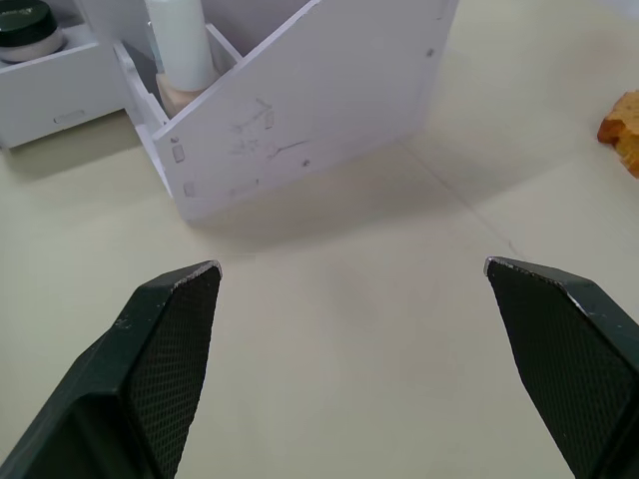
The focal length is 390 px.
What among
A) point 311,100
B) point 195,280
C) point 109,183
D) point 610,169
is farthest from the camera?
point 610,169

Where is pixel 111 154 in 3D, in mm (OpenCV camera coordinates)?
(-150, -58, 279)

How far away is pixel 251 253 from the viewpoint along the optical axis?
0.236m

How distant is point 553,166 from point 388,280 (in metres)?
0.176

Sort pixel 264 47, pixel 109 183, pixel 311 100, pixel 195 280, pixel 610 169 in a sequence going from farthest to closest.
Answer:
pixel 610 169 > pixel 109 183 > pixel 311 100 > pixel 264 47 > pixel 195 280

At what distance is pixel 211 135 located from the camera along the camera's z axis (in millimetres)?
208

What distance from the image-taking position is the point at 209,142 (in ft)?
0.691

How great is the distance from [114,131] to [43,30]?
9.5cm

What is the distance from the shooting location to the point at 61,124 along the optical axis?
27.6 centimetres

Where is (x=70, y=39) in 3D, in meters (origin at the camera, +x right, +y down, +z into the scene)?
(-0.208, -0.162, 0.322)

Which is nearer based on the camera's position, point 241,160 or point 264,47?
point 264,47

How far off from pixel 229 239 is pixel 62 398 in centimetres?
18.8

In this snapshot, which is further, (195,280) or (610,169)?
(610,169)

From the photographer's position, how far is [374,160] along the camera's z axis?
0.964 feet

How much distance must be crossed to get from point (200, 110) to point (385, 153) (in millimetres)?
151

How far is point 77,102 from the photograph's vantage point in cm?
27.2

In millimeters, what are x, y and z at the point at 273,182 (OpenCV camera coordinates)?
(-32, -36, 264)

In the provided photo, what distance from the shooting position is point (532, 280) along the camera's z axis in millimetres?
80

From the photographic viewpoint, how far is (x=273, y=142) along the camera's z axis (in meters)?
0.237

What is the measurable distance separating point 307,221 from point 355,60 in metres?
0.099

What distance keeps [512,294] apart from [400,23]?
0.616 feet

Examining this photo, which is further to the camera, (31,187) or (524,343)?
(31,187)

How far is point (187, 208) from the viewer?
0.782 ft
